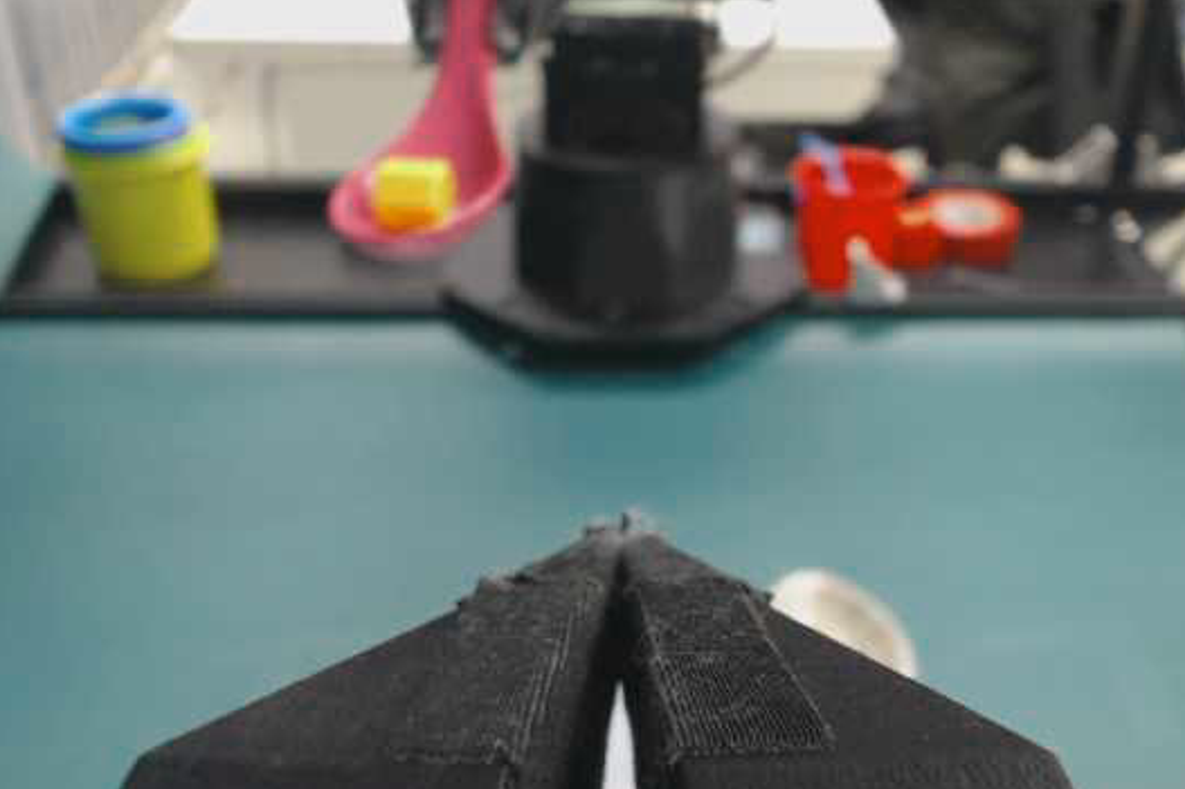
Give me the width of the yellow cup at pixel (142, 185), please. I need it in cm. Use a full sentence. To fit around the yellow cup at pixel (142, 185), the fingers should spread 7cm.
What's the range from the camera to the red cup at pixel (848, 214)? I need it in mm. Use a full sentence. From where the picture was taken, the red cup at pixel (848, 214) is about 761mm away.
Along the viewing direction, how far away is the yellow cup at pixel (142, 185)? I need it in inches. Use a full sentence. The range from the camera to the yellow cup at pixel (142, 185) is 28in.
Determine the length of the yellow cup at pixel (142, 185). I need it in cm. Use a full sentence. Based on the photo, the length of the yellow cup at pixel (142, 185) is estimated at 10cm.
